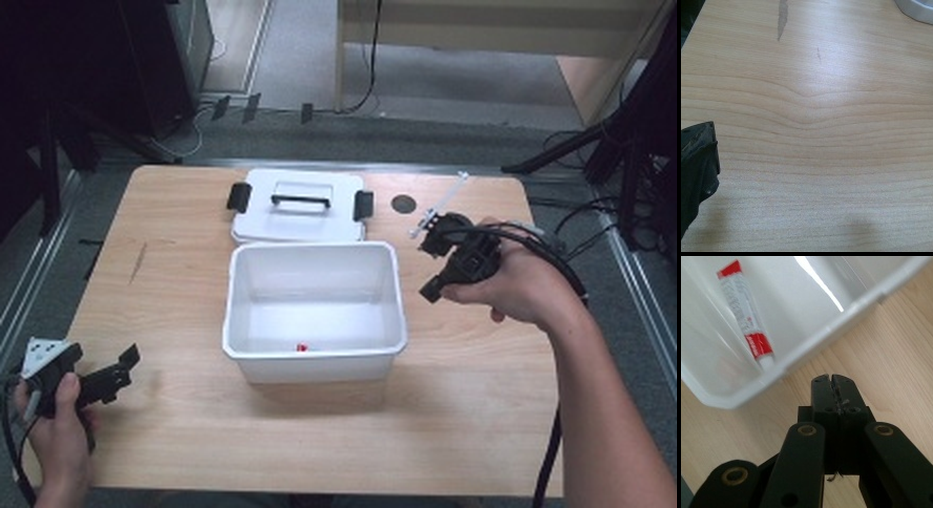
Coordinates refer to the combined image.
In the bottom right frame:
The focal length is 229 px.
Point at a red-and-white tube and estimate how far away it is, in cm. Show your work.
Location: (745, 314)
Opposite edges: (736, 319), (756, 312)
Size in pixels = √((756 - 736)² + (319 - 312)²) = 21 px
Physical size ≈ 2.4 cm
Depth = focal length · physical size / size in pixels = 229 · 2.4 / 21 = 26.2 cm
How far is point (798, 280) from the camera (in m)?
0.254
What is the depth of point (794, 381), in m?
0.260
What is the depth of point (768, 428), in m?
0.265
